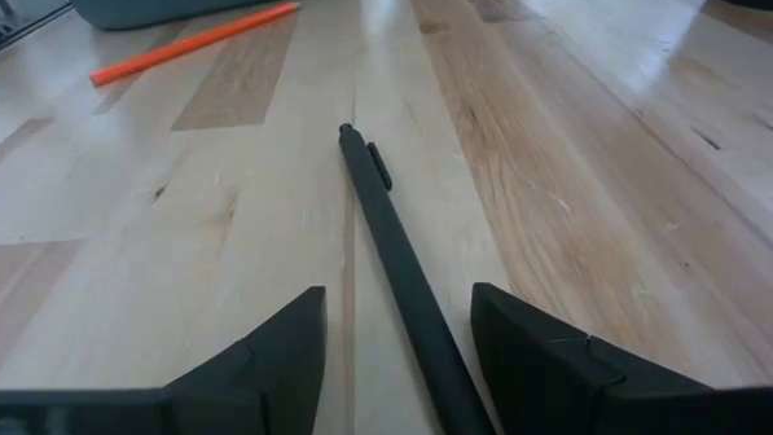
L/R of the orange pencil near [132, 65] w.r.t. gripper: left
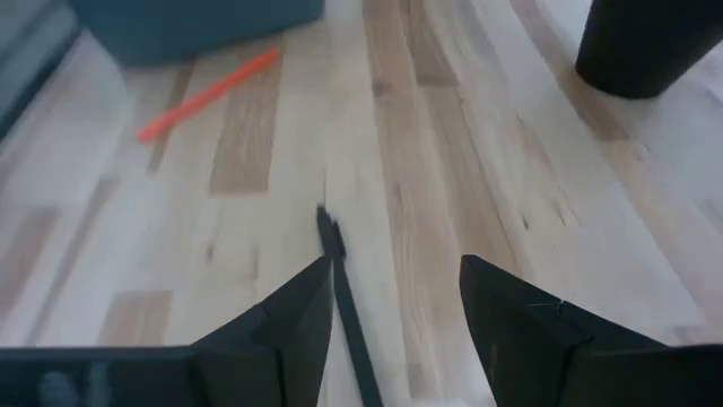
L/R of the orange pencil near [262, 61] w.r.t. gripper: left
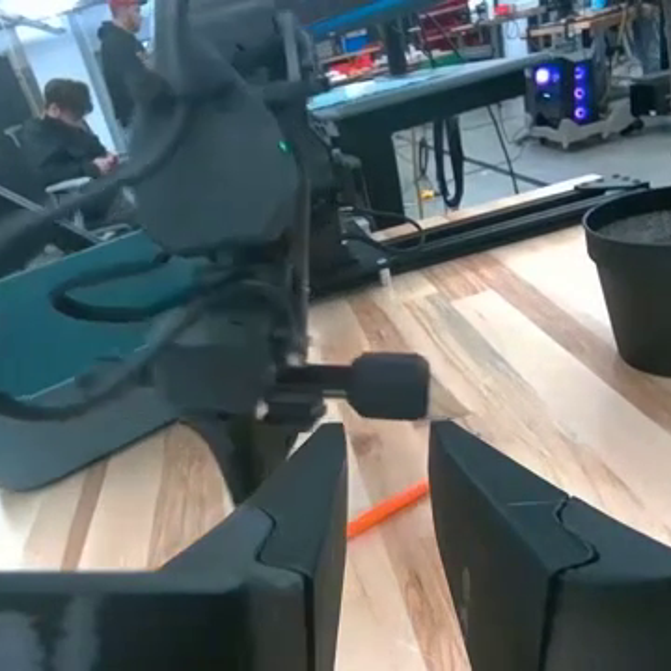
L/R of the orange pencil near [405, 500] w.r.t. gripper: right
